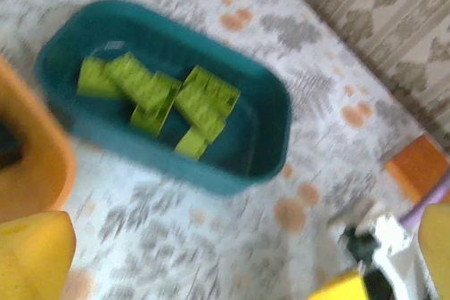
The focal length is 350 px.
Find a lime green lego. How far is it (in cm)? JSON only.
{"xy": [94, 84], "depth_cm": 35.2}
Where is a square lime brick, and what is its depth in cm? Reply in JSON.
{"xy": [223, 93], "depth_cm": 41.7}
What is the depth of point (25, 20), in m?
0.388
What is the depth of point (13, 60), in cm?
35.3
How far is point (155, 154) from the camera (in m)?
0.296
